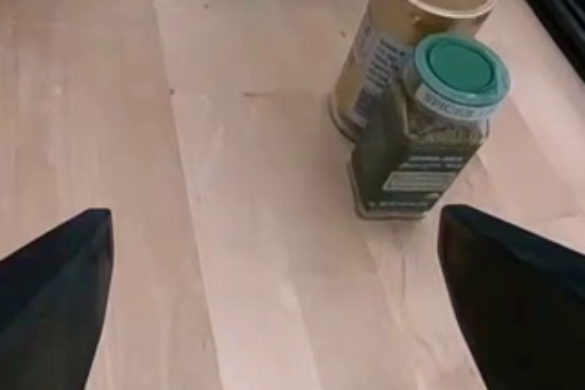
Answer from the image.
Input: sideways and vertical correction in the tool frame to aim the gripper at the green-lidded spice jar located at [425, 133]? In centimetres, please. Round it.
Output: 9 right; 4 down
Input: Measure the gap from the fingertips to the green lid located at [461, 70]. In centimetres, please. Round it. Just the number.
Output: 19
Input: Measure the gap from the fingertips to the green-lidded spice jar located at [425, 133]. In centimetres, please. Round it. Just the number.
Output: 19
